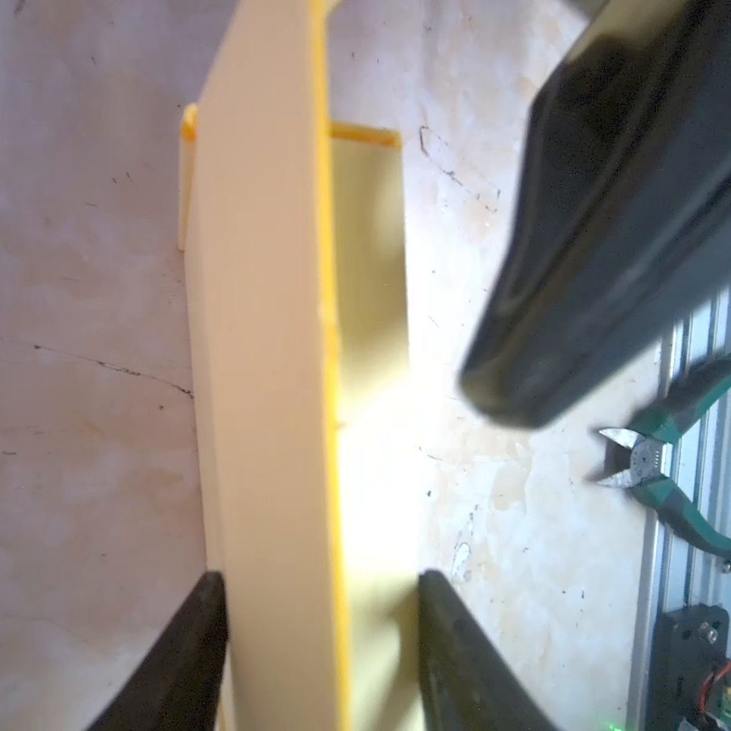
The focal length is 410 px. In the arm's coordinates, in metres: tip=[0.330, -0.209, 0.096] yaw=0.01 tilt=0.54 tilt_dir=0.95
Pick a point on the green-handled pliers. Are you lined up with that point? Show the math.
Green-handled pliers: at (647, 459)
Spot straight below the gripper: (320, 599)
Gap right in the image ~ 0.244 m
Gap up in the image ~ -0.012 m, after correcting for the viewing angle (in raw pixels, the point is above the landing spot)
Image right, in the arm's axes = (cos(yaw), sin(yaw)) = (cos(0.01), sin(0.01)) = (1.000, 0.010)
Image up, in the arm's axes = (-sin(yaw), cos(yaw)) = (-0.010, 1.000)
Move = gap right * image right + gap up * image up = 0.244 * (1.000, 0.010) + (-0.012) * (-0.010, 1.000) = (0.244, -0.010) m
New position = tip + move = (0.330, -0.209) + (0.244, -0.010) = (0.574, -0.219) m
Distance to move = sqrt(0.244**2 + (-0.010)**2) = 0.244 m
Lined up (within 0.02 m)? 0.244 >= 0.02, so no
